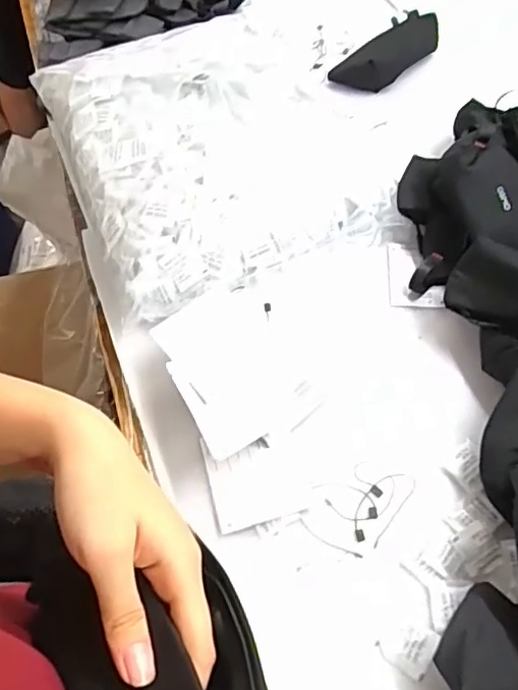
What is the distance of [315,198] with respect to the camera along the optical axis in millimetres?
681

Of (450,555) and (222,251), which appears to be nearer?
(450,555)

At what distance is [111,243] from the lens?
2.187 feet

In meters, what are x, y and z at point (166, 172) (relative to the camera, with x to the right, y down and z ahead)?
(-0.105, -0.195, 0.647)

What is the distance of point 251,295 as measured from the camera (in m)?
0.65

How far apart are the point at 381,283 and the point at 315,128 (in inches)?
8.85

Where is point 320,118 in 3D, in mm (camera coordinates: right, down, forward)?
(81, -301, 760)

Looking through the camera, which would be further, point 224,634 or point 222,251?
point 222,251

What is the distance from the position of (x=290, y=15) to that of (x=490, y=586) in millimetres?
928

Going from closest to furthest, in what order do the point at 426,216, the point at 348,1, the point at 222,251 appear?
the point at 222,251 < the point at 426,216 < the point at 348,1

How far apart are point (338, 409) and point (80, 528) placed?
37.7cm

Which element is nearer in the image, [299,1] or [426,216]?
[426,216]

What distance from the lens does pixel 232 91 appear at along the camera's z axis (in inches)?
29.60

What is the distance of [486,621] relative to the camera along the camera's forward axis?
1.478 feet

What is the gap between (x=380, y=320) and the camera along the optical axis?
25.98 inches

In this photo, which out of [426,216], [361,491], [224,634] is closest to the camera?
[224,634]

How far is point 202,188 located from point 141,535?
0.46 meters

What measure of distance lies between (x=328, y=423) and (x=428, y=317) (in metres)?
0.18

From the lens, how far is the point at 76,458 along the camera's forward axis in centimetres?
28.5

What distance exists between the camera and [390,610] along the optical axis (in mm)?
500

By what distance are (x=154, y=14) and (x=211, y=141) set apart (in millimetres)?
375

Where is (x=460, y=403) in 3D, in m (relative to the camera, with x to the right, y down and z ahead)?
(0.208, 0.060, 0.605)

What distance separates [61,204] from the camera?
4.314 feet
